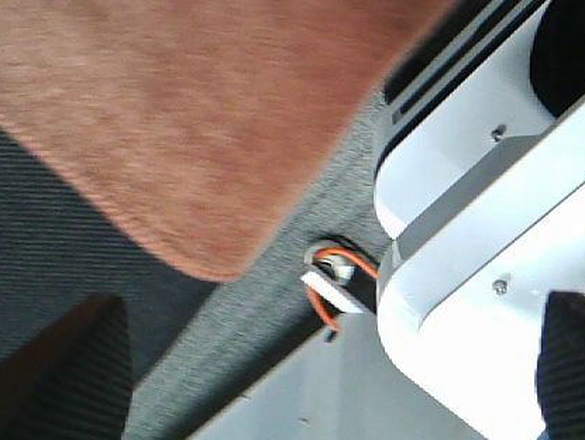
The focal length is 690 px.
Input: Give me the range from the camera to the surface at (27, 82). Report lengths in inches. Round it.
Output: Roughly 7in from the viewpoint.
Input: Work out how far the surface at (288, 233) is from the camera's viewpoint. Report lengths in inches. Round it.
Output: About 40in.
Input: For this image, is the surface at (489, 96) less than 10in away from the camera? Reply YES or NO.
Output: NO
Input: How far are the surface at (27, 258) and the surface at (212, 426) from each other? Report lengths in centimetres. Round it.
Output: They're about 92cm apart.
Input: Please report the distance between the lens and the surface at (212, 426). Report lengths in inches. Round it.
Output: 43in from the camera.
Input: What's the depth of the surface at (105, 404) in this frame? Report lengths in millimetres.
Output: I'd estimate 112mm.
